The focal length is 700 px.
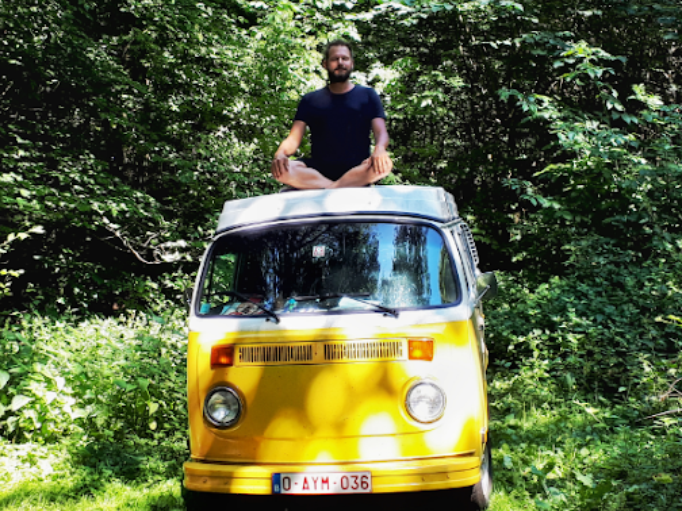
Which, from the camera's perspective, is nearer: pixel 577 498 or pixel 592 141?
pixel 577 498

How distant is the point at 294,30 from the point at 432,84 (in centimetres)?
181

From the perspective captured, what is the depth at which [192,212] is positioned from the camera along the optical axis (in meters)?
8.15

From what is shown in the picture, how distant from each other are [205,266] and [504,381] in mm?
3353

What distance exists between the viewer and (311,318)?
3548mm

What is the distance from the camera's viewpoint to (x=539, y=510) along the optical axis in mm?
4010

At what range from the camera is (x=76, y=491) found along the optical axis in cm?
446

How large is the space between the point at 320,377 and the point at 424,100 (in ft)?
19.4

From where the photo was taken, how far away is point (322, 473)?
10.9 feet

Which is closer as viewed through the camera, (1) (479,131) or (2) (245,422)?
(2) (245,422)

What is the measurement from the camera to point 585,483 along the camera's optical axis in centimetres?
424

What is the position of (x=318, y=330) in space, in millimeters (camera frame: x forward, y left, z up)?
(3471, 110, -369)

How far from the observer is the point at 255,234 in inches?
157

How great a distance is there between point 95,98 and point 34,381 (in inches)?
137

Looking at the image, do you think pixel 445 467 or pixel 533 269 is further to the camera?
pixel 533 269

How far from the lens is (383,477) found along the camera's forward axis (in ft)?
10.9

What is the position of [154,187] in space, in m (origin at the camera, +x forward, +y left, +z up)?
(8.23, 2.19, 0.80)

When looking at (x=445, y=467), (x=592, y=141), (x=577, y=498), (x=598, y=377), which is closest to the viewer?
(x=445, y=467)

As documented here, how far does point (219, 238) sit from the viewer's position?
413 centimetres

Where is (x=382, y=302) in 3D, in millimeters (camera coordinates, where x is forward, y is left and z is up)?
(3621, -212, -239)

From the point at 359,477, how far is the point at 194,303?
135cm

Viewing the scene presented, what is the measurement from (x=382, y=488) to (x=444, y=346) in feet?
2.39

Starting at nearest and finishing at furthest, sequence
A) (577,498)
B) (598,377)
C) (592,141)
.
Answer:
1. (577,498)
2. (598,377)
3. (592,141)
